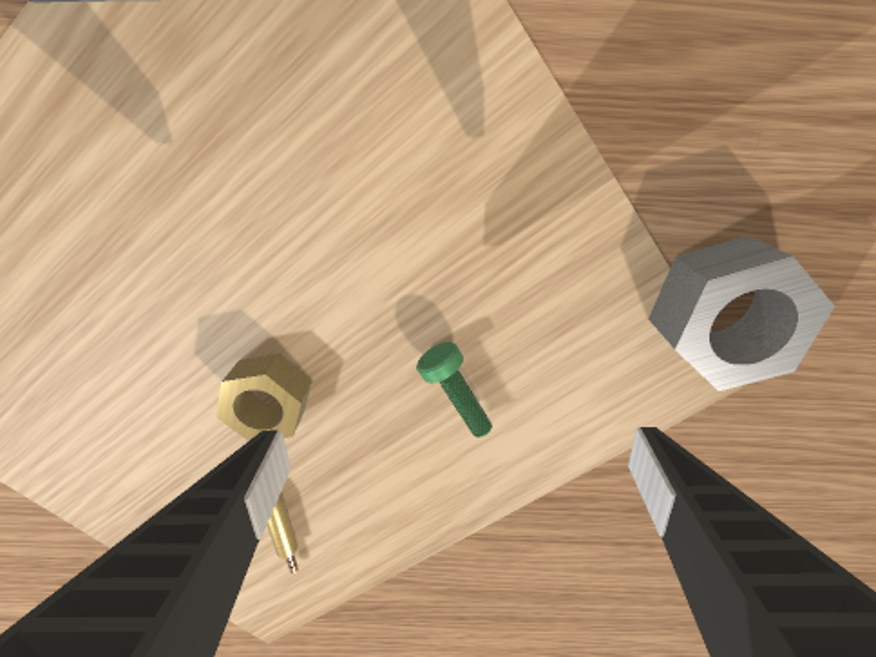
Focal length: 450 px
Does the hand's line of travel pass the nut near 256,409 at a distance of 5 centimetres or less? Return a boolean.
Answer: False
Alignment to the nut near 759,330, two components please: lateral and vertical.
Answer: Move the gripper 9.5 centimetres to the right and 0.5 centimetres up.
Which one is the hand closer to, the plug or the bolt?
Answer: Nearer: the bolt
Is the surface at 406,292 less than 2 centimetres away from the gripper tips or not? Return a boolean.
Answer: False
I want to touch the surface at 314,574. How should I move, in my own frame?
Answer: Travel 6.5 centimetres to the left, 12.5 centimetres down and 5.1 centimetres forward.
